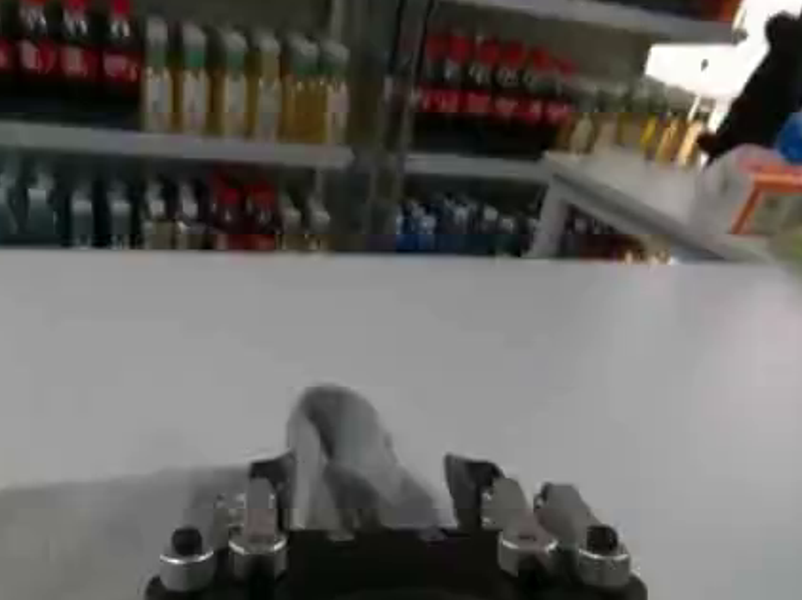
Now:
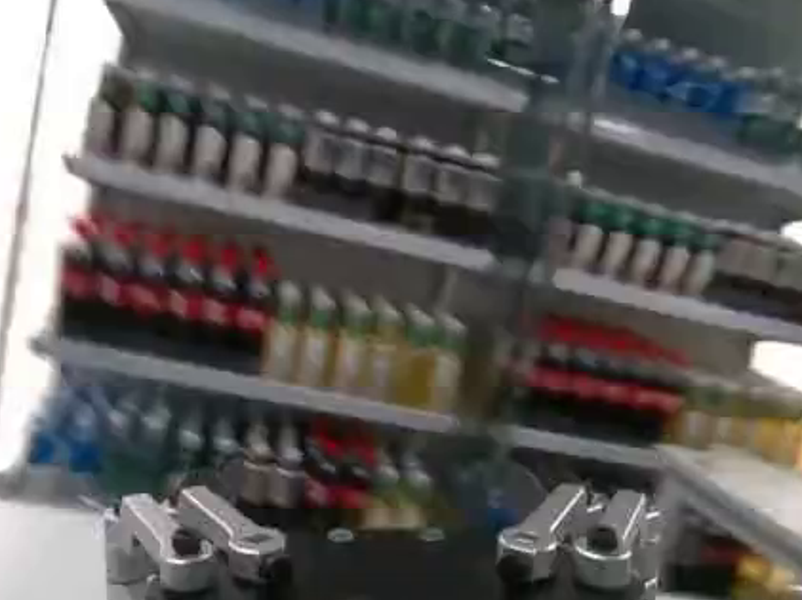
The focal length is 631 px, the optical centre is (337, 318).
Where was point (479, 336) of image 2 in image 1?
[365, 61]
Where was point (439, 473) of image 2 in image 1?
[341, 209]
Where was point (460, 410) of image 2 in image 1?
[355, 142]
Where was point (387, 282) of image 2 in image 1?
[261, 10]
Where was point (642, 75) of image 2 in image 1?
out of view
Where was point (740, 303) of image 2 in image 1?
[630, 0]
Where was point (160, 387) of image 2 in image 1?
[35, 157]
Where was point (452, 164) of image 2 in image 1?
out of view
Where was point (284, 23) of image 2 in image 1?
out of view
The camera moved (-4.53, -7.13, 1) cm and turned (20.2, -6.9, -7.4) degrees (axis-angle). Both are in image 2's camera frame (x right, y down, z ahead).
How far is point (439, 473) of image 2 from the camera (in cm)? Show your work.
Match in image 1: (341, 209)
Lens distortion: small
With the camera's turn undone = (341, 209) rotated by (-20.2, 6.9, 7.4) degrees = (418, 440)
Disparity in y = 440 - 473 = -33 px
Pixels from centre = 440 - 318 = 122 px
Depth = (focal length * move down - pixels from centre * move ahead) / disparity = (631 * (-7.13) - 122 * 1) / (-33) = (-4499.03 - 122) / (-33) = -4621.03 / (-33) = 140.0 cm
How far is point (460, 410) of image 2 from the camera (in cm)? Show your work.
Match in image 1: (355, 142)
Lens distortion: small
With the camera's turn undone = (355, 142) rotated by (-20.2, 6.9, 7.4) degrees = (438, 376)
Disparity in y = 376 - 410 = -34 px
Pixels from centre = 376 - 318 = 58 px
Depth = (focal length * move down - pixels from centre * move ahead) / disparity = (631 * (-7.13) - 58 * 1) / (-34) = (-4499.03 - 58) / (-34) = -4557.03 / (-34) = 134.0 cm
